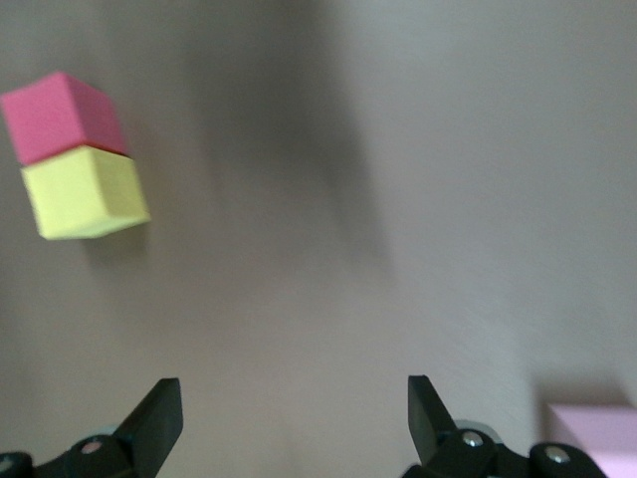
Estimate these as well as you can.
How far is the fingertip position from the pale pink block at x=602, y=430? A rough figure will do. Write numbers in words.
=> twenty-six centimetres
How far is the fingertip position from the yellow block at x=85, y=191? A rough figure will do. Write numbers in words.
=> twenty-five centimetres
